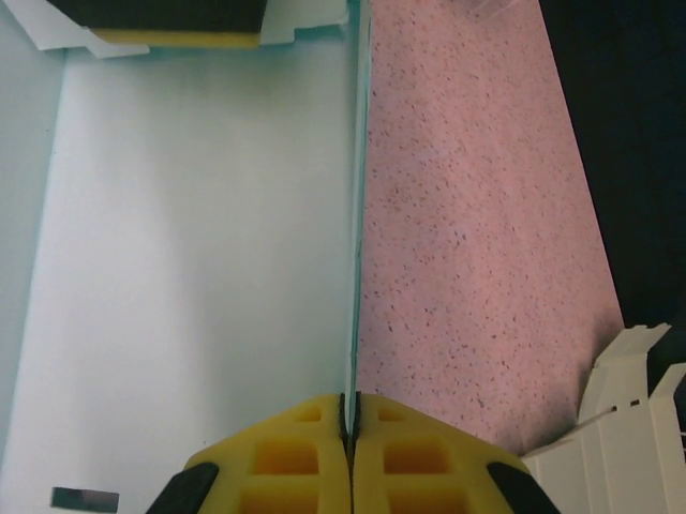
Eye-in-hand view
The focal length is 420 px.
1. How far off is the point at <215, 392> from whoever took this picture in centimeters? Reply in plain English.
11.9 centimeters, roughly.
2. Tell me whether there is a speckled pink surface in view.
Yes, there is.
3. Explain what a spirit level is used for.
A spirit level is used to check whether a surface is perfectly horizontal or vertical.
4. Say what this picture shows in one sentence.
A yellow gripper is positioned at the edge of a pale, shallow container beside a speckled pink surface.
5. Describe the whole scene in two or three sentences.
A yellow gripper with black parts reaches in from the bottom edge, over the rim of a pale blue-white tray or box. To the right is a speckled pink surface with a cream-colored plastic piece near the lower corner and a dark area beyond it. At the top of the pale container is a black and yellow object with white pieces around it.
6. In this picture, how far from the camera is the point at <81, 142> in centimeters? Reply in plain English.
I'd estimate 12.6 centimeters.
7. Need the closer of the table near <482, 214> and the point at <158, 317> to the camera. Reply in plain English.
The point at <158, 317> is nearer.
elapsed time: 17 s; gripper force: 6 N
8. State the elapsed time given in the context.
17 s
